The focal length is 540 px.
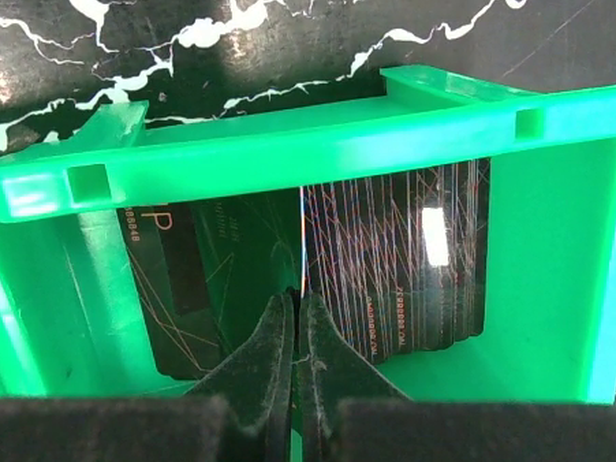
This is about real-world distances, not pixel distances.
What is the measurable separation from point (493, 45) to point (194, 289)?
0.444ft

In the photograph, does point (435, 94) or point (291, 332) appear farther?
point (435, 94)

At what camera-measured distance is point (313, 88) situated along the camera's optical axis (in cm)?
17.9

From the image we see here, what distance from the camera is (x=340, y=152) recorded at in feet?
0.345

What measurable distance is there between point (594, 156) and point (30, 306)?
0.503 ft

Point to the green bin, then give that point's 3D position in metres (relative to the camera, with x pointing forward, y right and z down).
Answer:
(277, 148), at (0.103, -0.006, -0.016)

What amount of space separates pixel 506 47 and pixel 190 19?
109 mm

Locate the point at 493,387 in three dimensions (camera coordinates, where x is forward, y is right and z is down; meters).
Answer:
(0.196, 0.068, 0.057)

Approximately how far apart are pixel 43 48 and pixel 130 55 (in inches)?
0.98

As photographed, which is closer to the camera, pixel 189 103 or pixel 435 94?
pixel 435 94

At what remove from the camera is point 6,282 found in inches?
5.22

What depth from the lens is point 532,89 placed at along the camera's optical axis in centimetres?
19.7

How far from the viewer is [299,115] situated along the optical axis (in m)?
0.169

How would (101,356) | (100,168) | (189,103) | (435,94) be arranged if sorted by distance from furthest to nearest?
(101,356), (189,103), (435,94), (100,168)

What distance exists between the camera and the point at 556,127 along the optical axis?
0.113m

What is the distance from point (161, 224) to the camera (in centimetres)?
17.7

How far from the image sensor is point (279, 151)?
0.103 meters

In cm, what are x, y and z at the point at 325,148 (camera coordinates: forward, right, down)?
(10.4, 0.3, -1.6)
